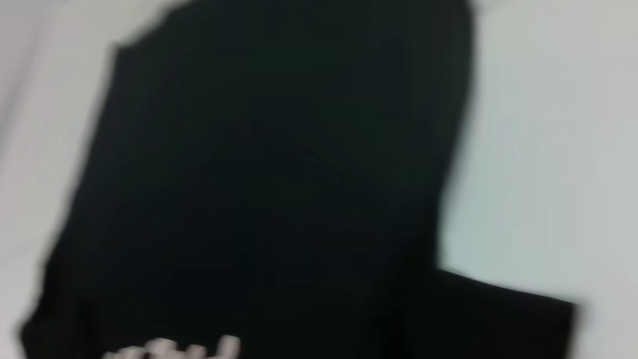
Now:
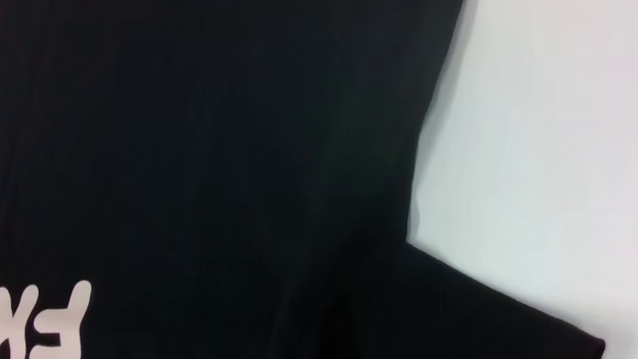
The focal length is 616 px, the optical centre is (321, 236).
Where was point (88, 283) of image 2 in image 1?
[234, 336]
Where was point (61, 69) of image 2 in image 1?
[205, 196]
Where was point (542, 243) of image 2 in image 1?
[526, 253]
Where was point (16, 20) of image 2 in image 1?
[173, 168]
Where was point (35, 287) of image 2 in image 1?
[197, 345]
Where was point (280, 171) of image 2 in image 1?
[350, 237]
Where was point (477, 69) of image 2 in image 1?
[473, 143]
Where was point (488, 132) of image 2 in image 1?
[484, 184]
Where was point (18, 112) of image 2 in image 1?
[180, 230]
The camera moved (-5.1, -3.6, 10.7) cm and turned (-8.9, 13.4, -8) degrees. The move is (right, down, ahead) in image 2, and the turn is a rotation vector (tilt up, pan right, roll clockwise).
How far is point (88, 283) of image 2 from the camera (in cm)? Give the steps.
Match in image 1: (234, 336)
Lens distortion: small
With the camera's turn undone = (234, 336) rotated by (8.9, -13.4, 8) degrees = (74, 218)
Parallax in y = 218 − 283 = -65 px
Pixels from centre = 218 − 236 = -18 px
Depth = (focal length × move down − pixels from centre × move ahead) / parallax = (616 × (-3.6) − (-18) × 10.7) / (-65) = (-2217.6 − (-192.6)) / (-65) = -2025 / (-65) = 31.2 cm
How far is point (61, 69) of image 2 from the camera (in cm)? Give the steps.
Match in image 1: (205, 196)
Lens distortion: small
With the camera's turn undone = (205, 196) rotated by (8.9, -13.4, 8) degrees = (56, 63)
Parallax in y = 63 − 69 = -6 px, too small to triangulate
Depth by eye ≈ 38.4 cm
